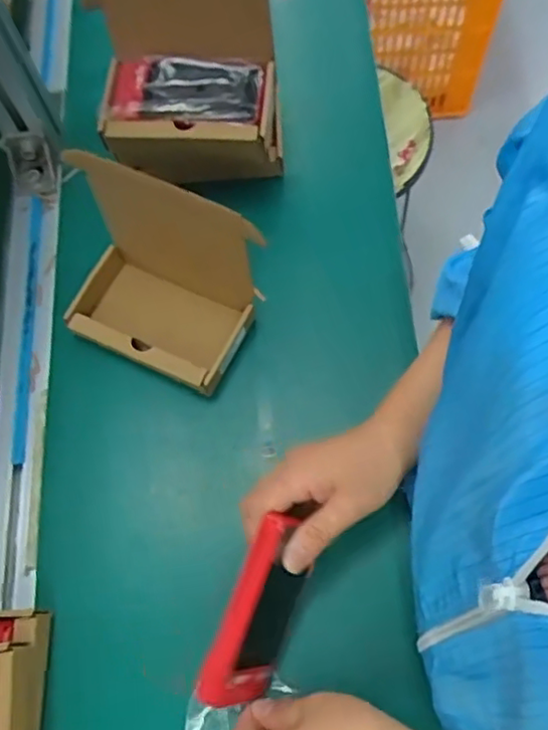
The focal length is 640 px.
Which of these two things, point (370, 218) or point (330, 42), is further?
point (370, 218)

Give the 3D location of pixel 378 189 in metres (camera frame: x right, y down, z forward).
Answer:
(0.104, -0.173, 0.640)

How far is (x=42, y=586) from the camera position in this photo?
1.559 feet

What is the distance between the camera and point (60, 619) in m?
0.47

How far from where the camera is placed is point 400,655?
1.428 ft

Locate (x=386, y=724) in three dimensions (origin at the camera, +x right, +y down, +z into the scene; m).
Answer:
(0.062, 0.197, 0.343)

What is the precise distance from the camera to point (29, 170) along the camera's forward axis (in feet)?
2.00

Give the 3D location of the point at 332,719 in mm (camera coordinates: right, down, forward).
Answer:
(33, 199, 351)

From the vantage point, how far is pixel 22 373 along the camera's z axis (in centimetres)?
54.0

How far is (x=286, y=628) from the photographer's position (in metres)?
0.44

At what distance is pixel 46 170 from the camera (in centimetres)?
60.9

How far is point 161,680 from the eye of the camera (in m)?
0.46

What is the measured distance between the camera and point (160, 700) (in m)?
0.45

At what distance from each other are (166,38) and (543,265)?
19.45 inches

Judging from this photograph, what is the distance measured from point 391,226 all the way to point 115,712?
1.625ft

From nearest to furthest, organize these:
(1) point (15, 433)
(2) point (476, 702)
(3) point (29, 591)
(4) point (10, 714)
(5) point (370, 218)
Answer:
1. (2) point (476, 702)
2. (4) point (10, 714)
3. (3) point (29, 591)
4. (1) point (15, 433)
5. (5) point (370, 218)

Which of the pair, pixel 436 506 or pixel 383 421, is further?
pixel 383 421

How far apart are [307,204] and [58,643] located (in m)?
0.43

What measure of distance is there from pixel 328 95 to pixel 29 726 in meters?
0.56

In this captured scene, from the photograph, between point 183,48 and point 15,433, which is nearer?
point 15,433

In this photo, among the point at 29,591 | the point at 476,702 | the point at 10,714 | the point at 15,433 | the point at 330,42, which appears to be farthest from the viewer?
the point at 330,42

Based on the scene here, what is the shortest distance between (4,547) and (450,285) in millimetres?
377

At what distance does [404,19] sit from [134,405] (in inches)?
53.35
